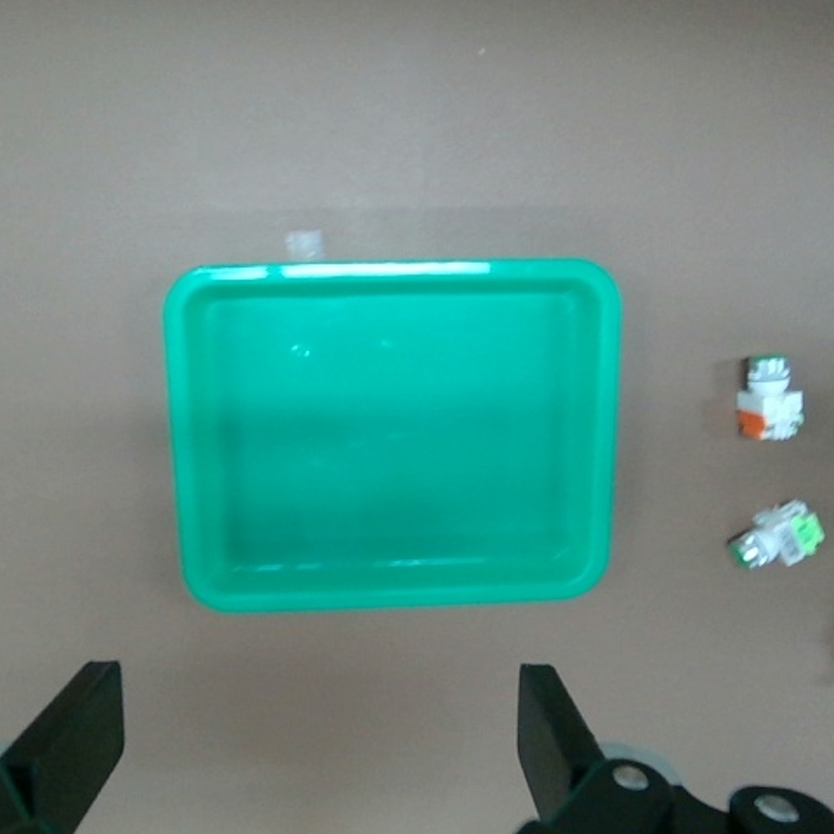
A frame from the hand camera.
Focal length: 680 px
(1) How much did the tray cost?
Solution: The photo can't show that.
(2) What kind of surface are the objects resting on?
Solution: They are resting on a flat, plain greyish-brown surface.
(3) Tell me the end-effector-frame translation to the green tray near <397, 433>. (Unit: cm)
Solution: 3.5cm to the right, 2.3cm up, 36.8cm forward
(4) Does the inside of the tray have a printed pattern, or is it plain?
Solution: It is plain, with a smooth, shiny finish.
